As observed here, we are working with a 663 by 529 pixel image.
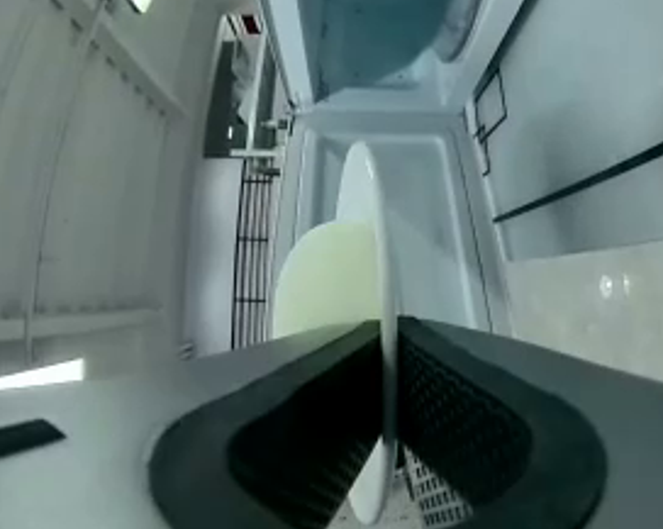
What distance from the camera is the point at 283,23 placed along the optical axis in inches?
11.42

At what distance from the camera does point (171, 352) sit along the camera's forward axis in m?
3.88

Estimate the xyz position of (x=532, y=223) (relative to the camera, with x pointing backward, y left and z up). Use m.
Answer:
(-0.328, -0.194, 0.032)

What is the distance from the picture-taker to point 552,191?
28.4 cm

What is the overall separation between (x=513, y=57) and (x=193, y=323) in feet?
19.06

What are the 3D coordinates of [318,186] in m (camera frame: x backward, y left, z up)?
(-0.429, 0.017, 0.090)

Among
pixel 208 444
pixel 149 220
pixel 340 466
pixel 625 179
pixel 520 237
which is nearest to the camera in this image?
pixel 208 444

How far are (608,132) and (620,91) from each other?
0.101 feet

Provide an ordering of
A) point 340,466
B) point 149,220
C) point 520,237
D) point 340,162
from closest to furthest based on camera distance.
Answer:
point 340,466, point 520,237, point 340,162, point 149,220

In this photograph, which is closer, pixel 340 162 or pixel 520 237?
pixel 520 237

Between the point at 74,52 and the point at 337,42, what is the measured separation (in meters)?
2.65

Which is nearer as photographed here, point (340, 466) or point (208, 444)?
point (208, 444)

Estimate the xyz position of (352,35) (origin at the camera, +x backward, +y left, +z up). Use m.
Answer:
(-0.465, -0.022, 0.329)

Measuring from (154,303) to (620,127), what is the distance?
154.40 inches

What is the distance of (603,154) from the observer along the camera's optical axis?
0.673ft

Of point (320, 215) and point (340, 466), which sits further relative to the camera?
point (320, 215)

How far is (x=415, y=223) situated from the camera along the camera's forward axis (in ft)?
1.35

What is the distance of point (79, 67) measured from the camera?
212.8cm

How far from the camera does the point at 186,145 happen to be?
358.4 centimetres

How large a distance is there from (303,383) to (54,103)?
2846mm

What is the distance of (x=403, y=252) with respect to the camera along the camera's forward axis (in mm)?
399

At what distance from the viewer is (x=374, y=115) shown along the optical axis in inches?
17.42

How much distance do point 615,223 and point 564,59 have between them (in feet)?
0.46
